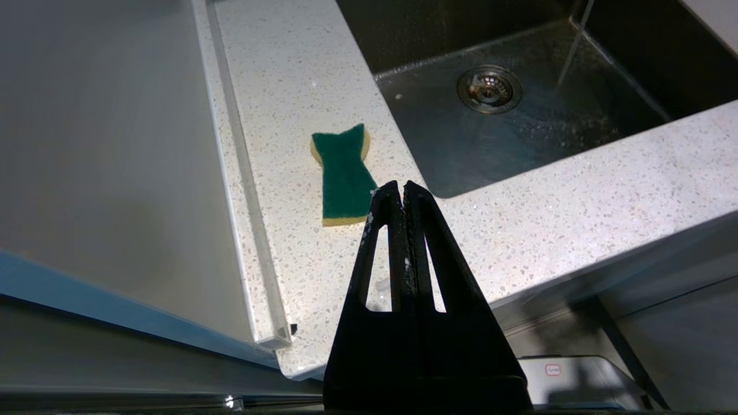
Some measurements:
* **the green sponge at [343, 172] distance from viewpoint:** 34.6 centimeters
* **greater camera distance (point [572, 327], point [505, 193]):** Point [572, 327]
* **spatial distance point [692, 228] to point [157, 294]:** 42.2 centimeters
* **point [684, 355] camera depth:** 79.4 centimeters
* **sensor-to-point [205, 92] distance:** 35.2 centimeters
